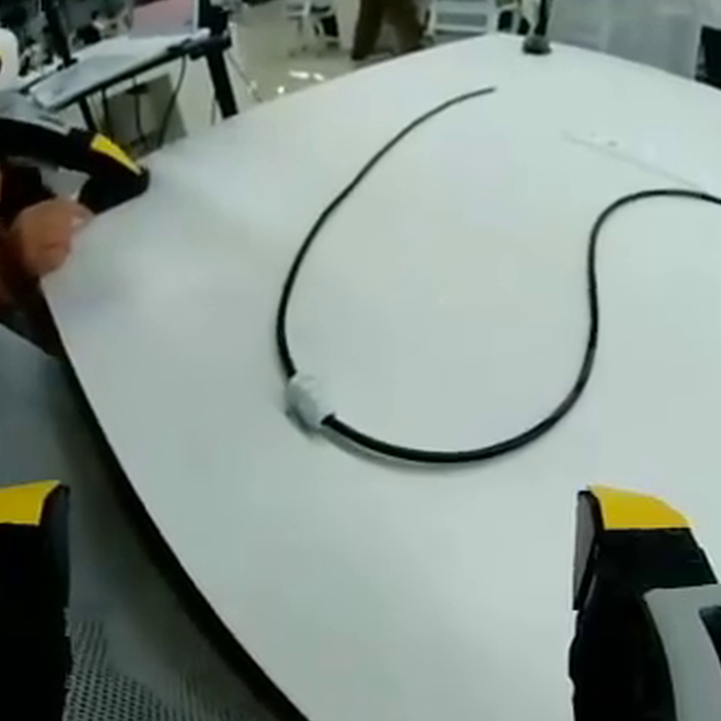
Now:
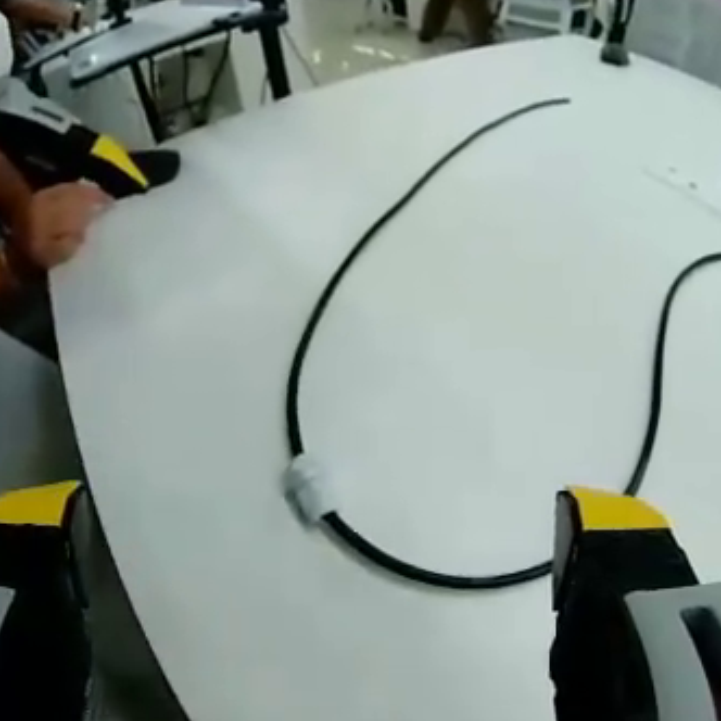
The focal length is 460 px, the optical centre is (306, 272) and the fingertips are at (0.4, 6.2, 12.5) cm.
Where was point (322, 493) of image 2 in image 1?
[320, 401]
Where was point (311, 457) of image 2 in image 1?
[306, 374]
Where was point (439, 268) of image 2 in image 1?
[391, 231]
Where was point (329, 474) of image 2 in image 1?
[324, 384]
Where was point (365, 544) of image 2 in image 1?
[365, 437]
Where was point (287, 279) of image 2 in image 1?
[259, 258]
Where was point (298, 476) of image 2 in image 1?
[297, 390]
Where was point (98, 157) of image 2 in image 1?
[97, 151]
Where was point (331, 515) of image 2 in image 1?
[330, 419]
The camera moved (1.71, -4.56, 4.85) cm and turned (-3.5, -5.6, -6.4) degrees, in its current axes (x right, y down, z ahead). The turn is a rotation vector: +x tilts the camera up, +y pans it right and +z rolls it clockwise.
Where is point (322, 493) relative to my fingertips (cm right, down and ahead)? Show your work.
In image 1: (320, 401)
Lens distortion: too large to triangulate
Depth by eye ~ 19.8 cm
Right of the camera ~ 0.8 cm
Down from the camera ~ 10.4 cm
From the fingertips = (right, down, depth) - fingertips = (0.8, 10.4, 19.8) - (0.4, 6.2, 12.5) = (0.4, 4.2, 7.3) cm
Between the fingers? no
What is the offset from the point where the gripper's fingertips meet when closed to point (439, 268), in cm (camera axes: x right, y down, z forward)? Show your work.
In image 1: (391, 231)
Lens distortion: small
Without the rotation = (391, 231) rotated by (3.5, 5.6, 6.4) degrees = (445, 214)
Shift in y = 214 - 268 = -54 px
Pixels from centre = 214 - 272 = -58 px
Depth = (focal length * move down - pixels from centre * move ahead) / shift = (460 * (-4.56) - (-58) * 4.85) / (-54) = (-2097.6 - (-281.3)) / (-54) = -1816.3 / (-54) = 33.6 cm
Right of the camera ~ 10.1 cm
Down from the camera ~ -0.3 cm
From the fingertips = (right, down, depth) - fingertips = (10.1, -0.3, 33.6) - (0.4, 6.2, 12.5) = (9.7, -6.5, 21.1) cm
Between the fingers? no
